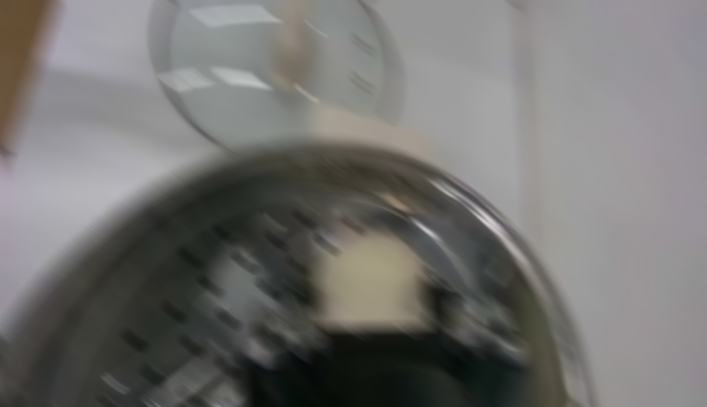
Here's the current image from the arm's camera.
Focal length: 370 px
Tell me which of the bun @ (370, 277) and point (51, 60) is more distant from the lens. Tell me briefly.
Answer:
Looks like point (51, 60).
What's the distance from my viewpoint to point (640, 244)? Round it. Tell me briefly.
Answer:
About 15 in from the camera.
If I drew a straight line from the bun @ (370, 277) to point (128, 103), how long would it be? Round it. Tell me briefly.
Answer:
I'd say 13 in.
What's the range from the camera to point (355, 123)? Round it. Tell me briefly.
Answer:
Close to 9 in.
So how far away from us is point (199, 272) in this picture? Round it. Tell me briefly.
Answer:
It's about 9 in away.
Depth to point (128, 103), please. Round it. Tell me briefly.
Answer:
I'd say 15 in.
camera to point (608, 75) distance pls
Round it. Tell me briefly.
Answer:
Around 17 in.
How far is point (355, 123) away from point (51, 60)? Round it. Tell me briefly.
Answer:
Around 14 in.
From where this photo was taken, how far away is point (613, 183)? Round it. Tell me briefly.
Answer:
Point (613, 183) sits about 16 in away.
